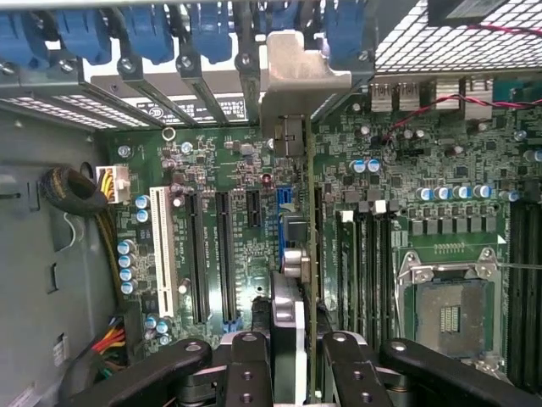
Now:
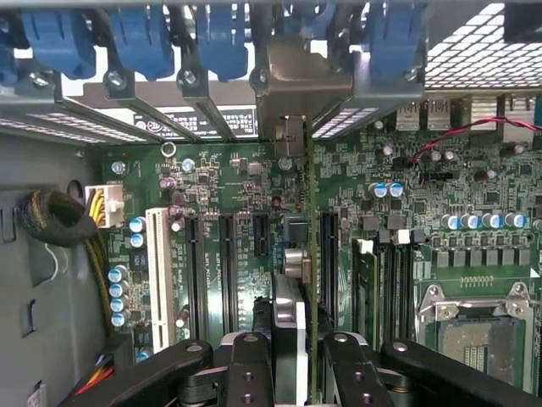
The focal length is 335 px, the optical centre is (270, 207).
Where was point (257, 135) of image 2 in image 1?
[247, 119]
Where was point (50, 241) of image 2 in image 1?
[69, 210]
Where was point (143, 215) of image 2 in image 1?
[147, 193]
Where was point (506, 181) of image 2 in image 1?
[473, 157]
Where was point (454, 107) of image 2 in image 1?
[423, 90]
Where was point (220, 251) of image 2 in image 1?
[217, 224]
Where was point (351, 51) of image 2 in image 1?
[315, 38]
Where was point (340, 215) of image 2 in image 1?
[324, 190]
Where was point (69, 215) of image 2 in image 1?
[84, 190]
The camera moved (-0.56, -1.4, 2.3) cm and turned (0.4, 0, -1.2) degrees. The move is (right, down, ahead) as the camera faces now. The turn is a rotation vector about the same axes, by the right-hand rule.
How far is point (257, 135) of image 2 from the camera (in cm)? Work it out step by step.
In image 1: (247, 119)
Lens distortion: small
Corrected for the turn = (247, 119) rotated by (-0.4, 0, 1.2) degrees = (249, 121)
Shift in y = 121 - 135 = -14 px
Pixels from centre = 121 - 207 = -86 px
Depth = (focal length · move down - pixels from centre · move ahead) / shift = (335 · (-1.4) - (-86) · 2.3) / (-14) = (-469 - (-197.8)) / (-14) = -271.2 / (-14) = 19.4 cm
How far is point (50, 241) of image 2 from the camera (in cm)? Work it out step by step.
In image 1: (69, 210)
Lens distortion: small
Corrected for the turn = (69, 210) rotated by (-0.4, 0, 1.2) degrees = (69, 208)
Shift in y = 208 - 241 = -33 px
Pixels from centre = 208 - 207 = 1 px
Depth = (focal length · move down - pixels from centre · move ahead) / shift = (335 · (-1.4) - 1 · 2.3) / (-33) = (-469 - 2.3) / (-33) = -471.3 / (-33) = 14.3 cm
